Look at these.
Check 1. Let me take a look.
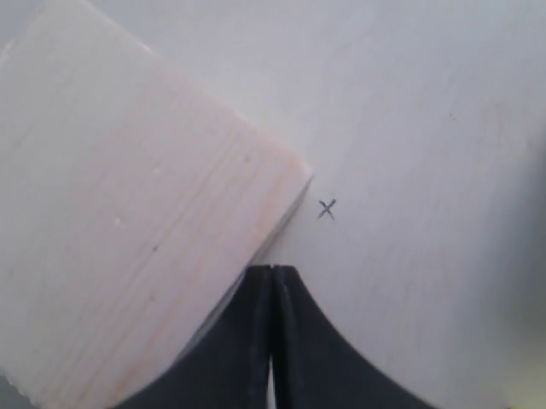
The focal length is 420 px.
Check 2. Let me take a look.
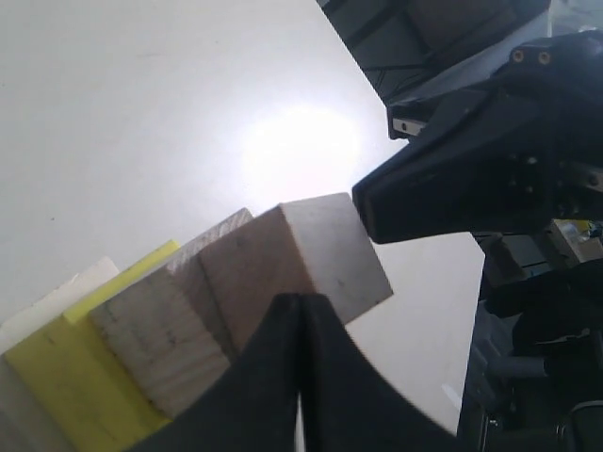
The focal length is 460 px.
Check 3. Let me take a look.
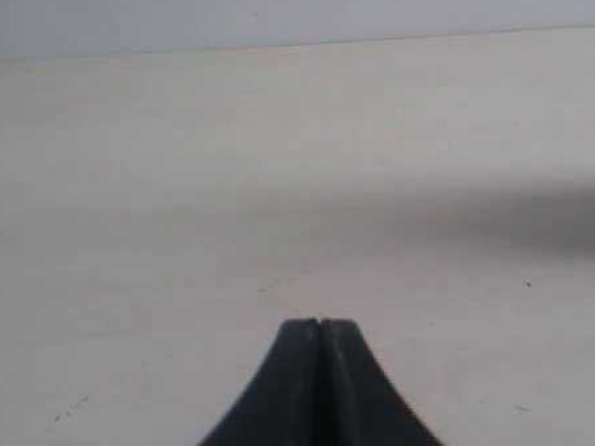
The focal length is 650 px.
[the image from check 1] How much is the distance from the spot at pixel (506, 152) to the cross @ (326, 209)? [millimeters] 75
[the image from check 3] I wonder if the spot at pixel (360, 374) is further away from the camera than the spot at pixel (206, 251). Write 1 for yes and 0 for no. 0
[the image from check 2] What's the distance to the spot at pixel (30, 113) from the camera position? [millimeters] 338
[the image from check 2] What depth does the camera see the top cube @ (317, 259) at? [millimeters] 130
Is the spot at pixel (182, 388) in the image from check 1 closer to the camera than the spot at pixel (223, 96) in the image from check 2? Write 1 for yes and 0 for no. 1
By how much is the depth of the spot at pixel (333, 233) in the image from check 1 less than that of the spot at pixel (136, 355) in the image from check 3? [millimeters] 176
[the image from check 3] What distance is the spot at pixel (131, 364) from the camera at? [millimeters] 342
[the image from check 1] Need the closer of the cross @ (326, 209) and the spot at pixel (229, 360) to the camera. spot at pixel (229, 360)
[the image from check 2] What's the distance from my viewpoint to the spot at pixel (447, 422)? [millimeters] 567
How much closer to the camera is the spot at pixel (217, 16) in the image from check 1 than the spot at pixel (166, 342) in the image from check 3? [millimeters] 168
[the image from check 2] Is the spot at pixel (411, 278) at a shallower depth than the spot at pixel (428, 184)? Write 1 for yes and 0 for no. 0
